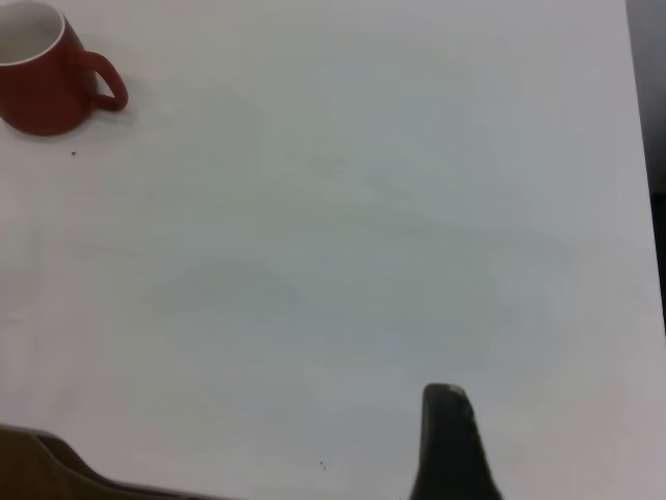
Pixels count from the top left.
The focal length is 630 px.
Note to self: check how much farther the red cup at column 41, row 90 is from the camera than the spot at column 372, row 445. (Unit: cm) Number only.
6.9

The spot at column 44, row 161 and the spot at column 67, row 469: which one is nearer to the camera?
spot at column 67, row 469

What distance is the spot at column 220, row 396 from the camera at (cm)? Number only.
47.4

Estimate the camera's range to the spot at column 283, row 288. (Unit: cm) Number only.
51.5

